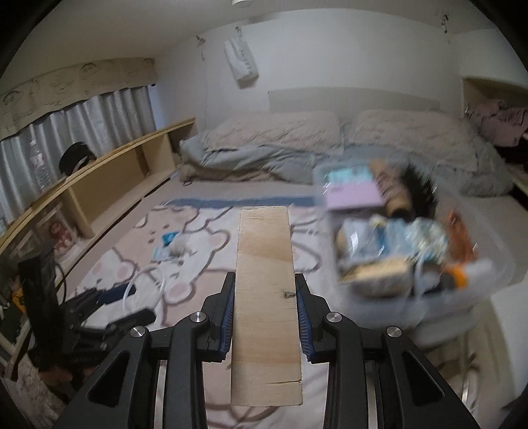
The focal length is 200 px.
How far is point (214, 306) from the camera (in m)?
0.087
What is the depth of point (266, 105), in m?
1.130
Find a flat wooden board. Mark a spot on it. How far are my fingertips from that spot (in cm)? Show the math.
Where the fingertips would meet: at (267, 283), depth ≈ 12.9 cm
Flat wooden board: at (266, 297), depth ≈ 9.6 cm
Forward = object depth − fingertip depth = 9.6 − 12.9 = -3.3 cm
Right of the fingertips ≈ -0.1 cm
Down from the fingertips ≈ -0.2 cm
Straight-line distance = √(forward² + right² + down²) = √((-3.3)² + (-0.1)² + (-0.2)²) = 3.3 cm
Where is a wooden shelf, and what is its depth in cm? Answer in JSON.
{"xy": [109, 175], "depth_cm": 88.7}
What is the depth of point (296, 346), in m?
0.078
